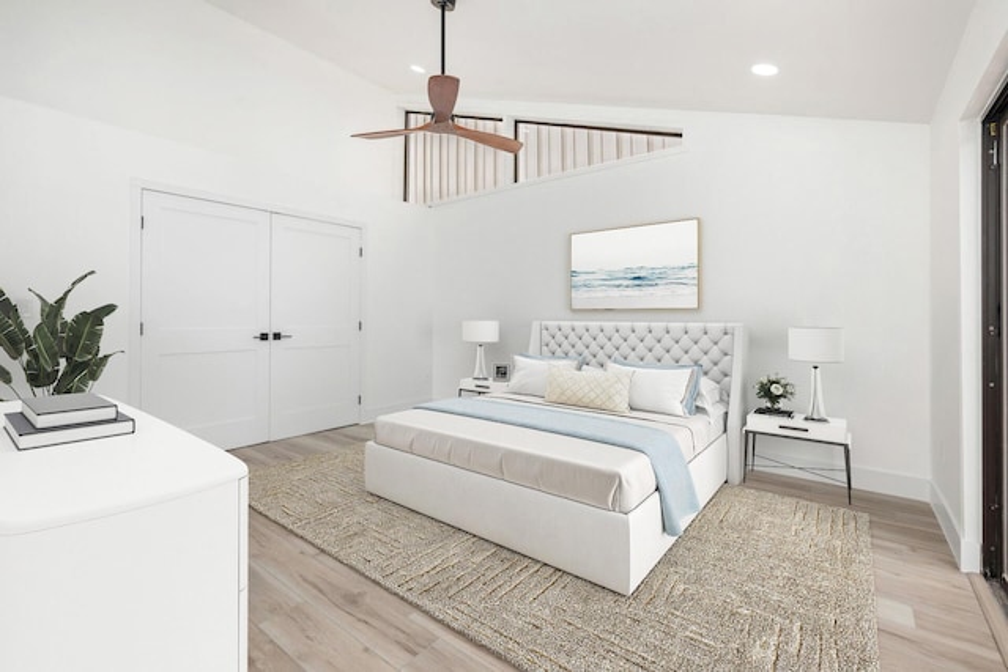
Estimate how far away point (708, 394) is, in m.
3.492
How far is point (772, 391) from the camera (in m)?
3.433
